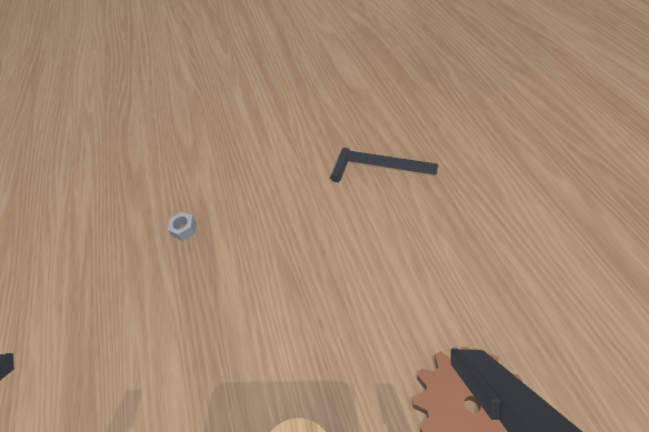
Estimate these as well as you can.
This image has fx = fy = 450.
Pointing the fingers straight at the gear at (455, 415) calls for a shift of 0.088 m to the right and 0.070 m down.
Pointing the fingers straight at the hex key at (379, 162) calls for a shift of 0.076 m to the right and 0.039 m up.
Between the nut at (180, 221) and point (41, 268), my fingertips are closest to the nut at (180, 221).
Measured against the claw, point (540, 255) lies right.
From the end effector fingertips to point (288, 308) it is 0.150 m.
